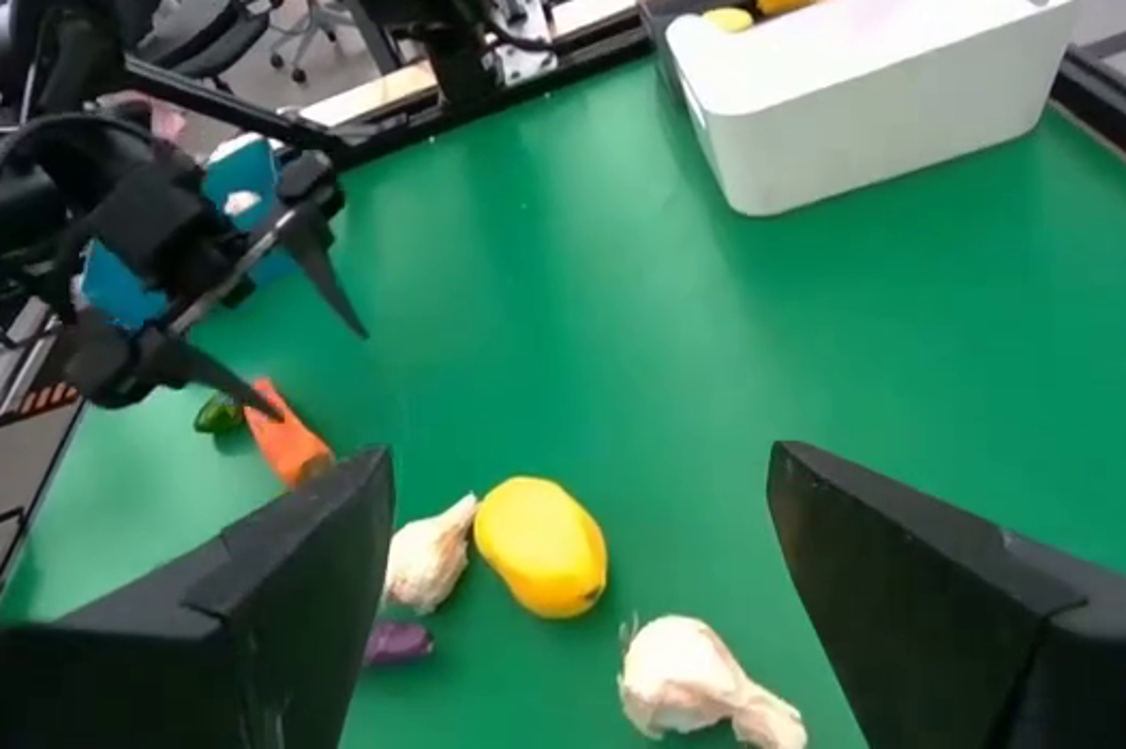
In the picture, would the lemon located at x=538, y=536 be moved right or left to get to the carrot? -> left
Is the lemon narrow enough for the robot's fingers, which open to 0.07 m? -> yes
